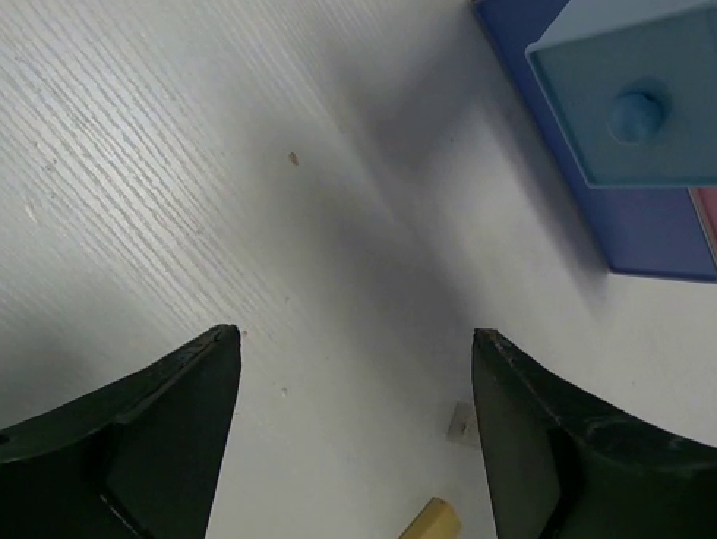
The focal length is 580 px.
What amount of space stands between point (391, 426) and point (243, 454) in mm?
85

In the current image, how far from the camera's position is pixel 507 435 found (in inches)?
4.17

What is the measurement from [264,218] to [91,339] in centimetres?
8.4

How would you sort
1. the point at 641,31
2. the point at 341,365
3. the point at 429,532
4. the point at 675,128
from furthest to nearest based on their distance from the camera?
the point at 429,532 → the point at 341,365 → the point at 675,128 → the point at 641,31

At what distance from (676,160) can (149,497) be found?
221 mm

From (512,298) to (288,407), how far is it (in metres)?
0.166

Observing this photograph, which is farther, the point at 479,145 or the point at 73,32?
the point at 479,145

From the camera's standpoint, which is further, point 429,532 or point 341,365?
point 429,532

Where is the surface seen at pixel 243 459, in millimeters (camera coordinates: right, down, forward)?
(-51, 84, 253)

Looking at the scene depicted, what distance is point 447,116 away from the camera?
314 mm

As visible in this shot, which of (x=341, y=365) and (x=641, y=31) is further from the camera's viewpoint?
(x=341, y=365)

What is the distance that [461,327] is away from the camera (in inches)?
13.07

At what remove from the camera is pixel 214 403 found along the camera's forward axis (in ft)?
0.422

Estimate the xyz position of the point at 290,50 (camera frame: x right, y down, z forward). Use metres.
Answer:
(-0.030, -0.096, 0.254)

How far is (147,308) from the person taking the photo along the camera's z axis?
22.4 centimetres

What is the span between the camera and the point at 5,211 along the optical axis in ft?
0.637

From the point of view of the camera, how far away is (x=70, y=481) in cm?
7.0

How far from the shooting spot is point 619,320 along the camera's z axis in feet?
1.443

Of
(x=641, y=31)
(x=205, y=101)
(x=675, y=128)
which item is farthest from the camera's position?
(x=205, y=101)

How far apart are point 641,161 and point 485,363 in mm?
155

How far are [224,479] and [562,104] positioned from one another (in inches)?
8.47

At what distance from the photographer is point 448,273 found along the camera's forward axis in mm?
322

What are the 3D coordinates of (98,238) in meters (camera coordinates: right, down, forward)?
(-0.095, -0.011, 0.212)
